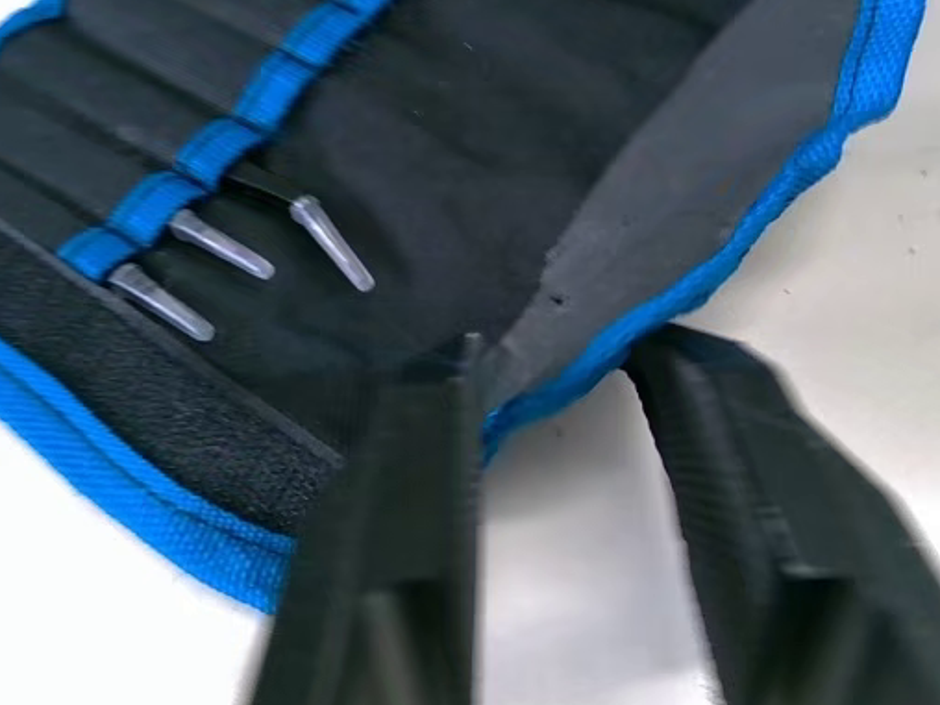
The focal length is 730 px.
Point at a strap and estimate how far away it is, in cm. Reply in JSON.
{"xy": [791, 506], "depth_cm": 6.1}
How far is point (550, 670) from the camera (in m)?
0.09
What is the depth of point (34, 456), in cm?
11.6
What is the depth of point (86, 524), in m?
0.11
